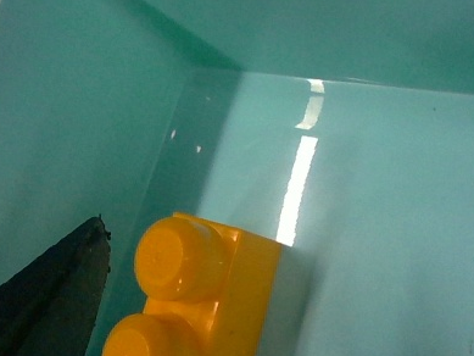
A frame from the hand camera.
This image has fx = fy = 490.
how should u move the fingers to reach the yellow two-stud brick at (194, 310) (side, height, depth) Left by 3 centimetres, down by 6 centimetres, forward by 3 centimetres.
